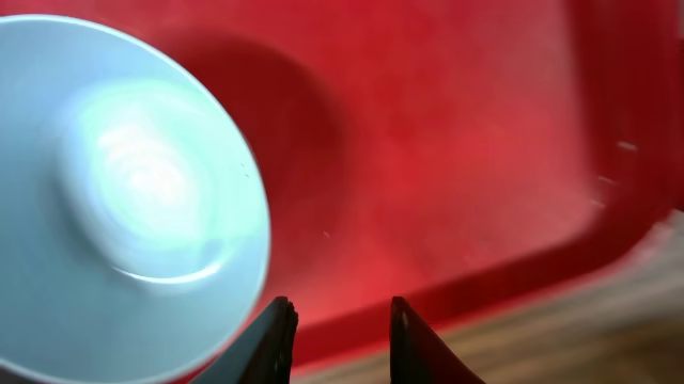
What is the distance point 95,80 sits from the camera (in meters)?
0.11

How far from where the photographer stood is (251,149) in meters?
0.14

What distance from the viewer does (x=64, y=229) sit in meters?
0.13

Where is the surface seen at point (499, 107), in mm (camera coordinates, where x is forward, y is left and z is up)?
(141, -64, 35)

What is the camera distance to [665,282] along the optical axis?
16.2cm

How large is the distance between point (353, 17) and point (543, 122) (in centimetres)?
8.9

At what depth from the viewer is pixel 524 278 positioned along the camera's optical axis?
0.15m

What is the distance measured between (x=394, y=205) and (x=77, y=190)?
0.12m

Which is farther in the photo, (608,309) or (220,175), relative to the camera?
(608,309)

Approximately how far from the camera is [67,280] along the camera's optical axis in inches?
4.87

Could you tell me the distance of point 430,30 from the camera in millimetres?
134

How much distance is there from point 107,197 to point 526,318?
0.19 metres

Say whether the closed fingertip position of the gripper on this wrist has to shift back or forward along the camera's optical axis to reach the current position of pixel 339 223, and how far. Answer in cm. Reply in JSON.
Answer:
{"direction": "forward", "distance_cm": 5.6}

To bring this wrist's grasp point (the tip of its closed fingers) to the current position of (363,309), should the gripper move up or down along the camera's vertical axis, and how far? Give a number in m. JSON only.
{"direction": "down", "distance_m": 0.021}

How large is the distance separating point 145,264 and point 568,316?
191 millimetres

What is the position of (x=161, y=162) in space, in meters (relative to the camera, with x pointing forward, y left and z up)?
(0.129, 0.068, 0.011)

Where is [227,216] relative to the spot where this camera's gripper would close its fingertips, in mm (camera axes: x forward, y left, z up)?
(39, 44, 25)

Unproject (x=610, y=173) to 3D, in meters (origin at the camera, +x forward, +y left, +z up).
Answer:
(0.147, -0.115, 0.009)

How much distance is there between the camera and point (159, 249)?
0.445ft

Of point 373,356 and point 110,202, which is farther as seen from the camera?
point 373,356

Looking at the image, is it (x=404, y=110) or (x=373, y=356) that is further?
(x=373, y=356)

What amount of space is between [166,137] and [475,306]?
14.5 centimetres

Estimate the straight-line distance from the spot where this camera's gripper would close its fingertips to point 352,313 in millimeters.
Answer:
70

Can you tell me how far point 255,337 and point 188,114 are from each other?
8.9 centimetres

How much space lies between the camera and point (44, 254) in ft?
0.40
